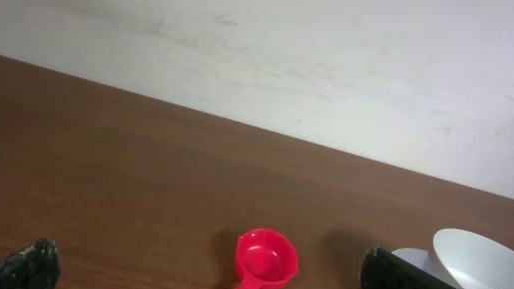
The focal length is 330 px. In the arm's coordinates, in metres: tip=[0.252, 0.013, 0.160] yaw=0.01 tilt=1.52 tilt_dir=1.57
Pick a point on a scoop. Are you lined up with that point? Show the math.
Scoop: pixel (266, 252)
Where the gripper would land if it went straight down: below the image
Offset right in the image ≈ 0.090 m
Offset up in the image ≈ 0.168 m
Image right, in the arm's axes = (cos(yaw), sin(yaw)) = (cos(0.01), sin(0.01)) = (1.000, 0.010)
Image up, in the arm's axes = (-sin(yaw), cos(yaw)) = (-0.010, 1.000)
Move = offset right × image right + offset up × image up = 0.090 × (1.000, 0.010) + 0.168 × (-0.010, 1.000) = (0.088, 0.169) m
Goal = tip + move = (0.252, 0.013) + (0.088, 0.169) = (0.340, 0.182) m
Length of the move = √(0.088² + 0.169²) = 0.191 m
Lined up (within 0.02 m)? 0.191 ≥ 0.02, so no
